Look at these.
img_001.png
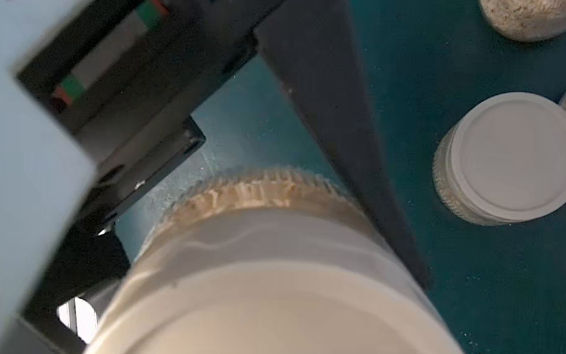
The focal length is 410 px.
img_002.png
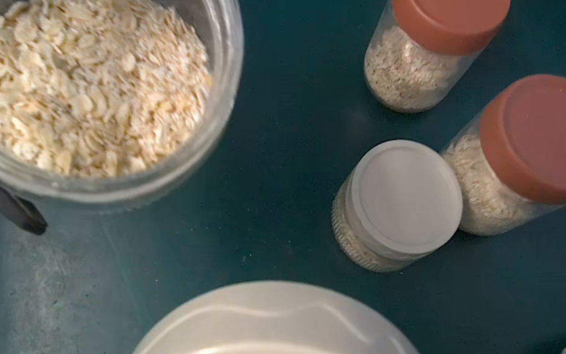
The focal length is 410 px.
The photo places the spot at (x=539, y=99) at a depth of 290 mm.
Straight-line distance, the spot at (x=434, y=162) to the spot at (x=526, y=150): 57 mm.
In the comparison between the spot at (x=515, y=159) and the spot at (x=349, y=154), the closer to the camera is the spot at (x=515, y=159).
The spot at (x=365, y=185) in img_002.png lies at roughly 301 mm from the camera.
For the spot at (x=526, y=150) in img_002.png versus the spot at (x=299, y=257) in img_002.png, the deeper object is the spot at (x=299, y=257) in img_002.png.
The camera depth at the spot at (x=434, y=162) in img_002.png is 310 mm.
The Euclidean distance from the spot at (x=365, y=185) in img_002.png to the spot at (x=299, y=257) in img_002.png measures 88 mm.
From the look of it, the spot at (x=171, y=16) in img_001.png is 82 mm from the camera.
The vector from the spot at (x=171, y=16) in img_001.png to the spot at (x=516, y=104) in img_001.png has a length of 271 mm.
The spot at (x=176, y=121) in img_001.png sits 101 mm from the camera.
